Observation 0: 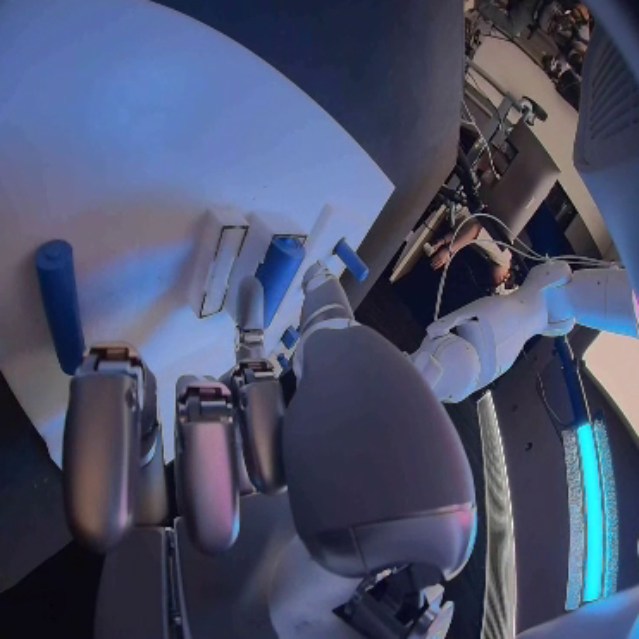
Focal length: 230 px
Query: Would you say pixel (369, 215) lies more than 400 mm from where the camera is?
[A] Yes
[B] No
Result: [B] No
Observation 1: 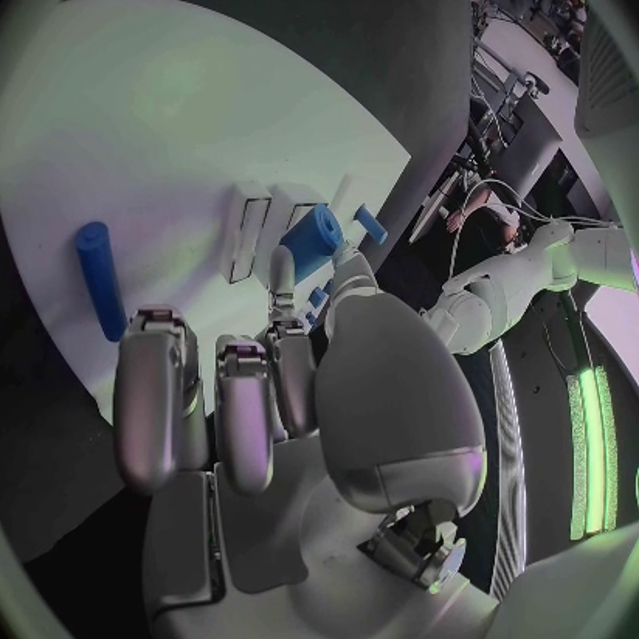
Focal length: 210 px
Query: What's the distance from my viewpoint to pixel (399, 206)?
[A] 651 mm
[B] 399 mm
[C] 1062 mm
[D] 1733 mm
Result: [B] 399 mm
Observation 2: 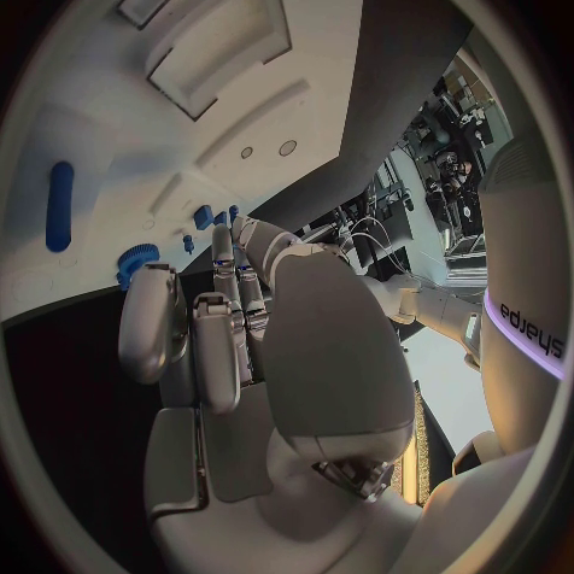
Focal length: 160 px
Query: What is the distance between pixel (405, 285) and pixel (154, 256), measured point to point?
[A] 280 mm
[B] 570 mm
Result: [B] 570 mm
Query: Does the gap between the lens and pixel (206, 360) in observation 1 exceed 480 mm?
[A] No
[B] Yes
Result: [A] No
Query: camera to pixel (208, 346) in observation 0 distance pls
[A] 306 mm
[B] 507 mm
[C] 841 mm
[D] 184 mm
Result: [D] 184 mm
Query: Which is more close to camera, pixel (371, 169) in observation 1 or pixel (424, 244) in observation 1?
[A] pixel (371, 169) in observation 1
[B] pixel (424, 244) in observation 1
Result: [A] pixel (371, 169) in observation 1
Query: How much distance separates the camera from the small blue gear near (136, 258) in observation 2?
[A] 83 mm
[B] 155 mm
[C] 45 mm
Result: [B] 155 mm
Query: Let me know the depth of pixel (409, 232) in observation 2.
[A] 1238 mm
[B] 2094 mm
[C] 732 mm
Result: [A] 1238 mm
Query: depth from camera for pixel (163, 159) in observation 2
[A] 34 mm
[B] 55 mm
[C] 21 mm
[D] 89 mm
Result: [D] 89 mm
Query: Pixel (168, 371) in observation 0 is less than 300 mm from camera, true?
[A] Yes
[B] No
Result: [A] Yes
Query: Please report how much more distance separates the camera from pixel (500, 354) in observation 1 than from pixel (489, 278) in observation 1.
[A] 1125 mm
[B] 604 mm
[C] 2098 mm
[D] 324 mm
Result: [C] 2098 mm
